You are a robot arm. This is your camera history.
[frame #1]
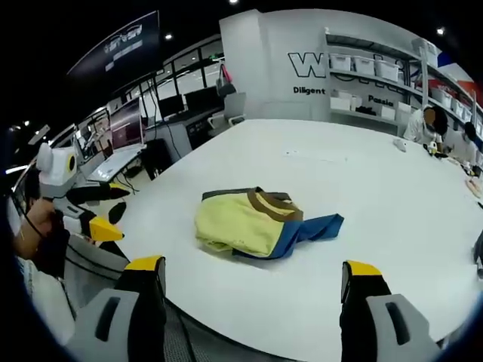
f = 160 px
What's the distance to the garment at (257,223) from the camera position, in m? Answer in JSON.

{"result_m": 0.3}

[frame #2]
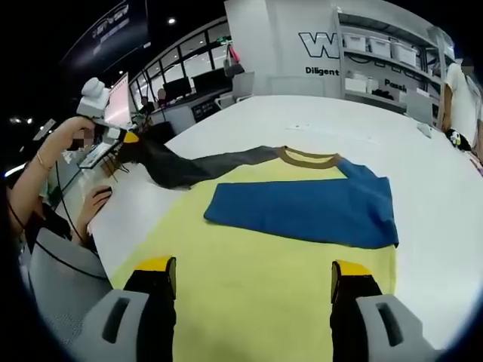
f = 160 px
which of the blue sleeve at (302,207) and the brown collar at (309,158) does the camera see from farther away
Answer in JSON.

{"result": "brown collar"}

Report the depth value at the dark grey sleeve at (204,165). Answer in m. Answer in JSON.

{"result_m": 0.3}

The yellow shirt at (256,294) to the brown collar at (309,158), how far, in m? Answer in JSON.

{"result_m": 0.3}

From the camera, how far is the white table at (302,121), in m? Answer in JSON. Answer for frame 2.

{"result_m": 0.5}

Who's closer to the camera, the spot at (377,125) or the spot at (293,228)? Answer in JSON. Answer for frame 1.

{"result": "spot at (293,228)"}

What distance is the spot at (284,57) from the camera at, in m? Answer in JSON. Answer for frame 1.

{"result_m": 1.9}

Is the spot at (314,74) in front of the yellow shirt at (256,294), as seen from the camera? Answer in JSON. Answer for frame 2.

{"result": false}

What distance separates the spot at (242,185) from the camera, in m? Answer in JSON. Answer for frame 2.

{"result_m": 0.3}

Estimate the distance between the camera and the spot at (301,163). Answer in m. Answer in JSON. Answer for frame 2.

{"result_m": 0.3}

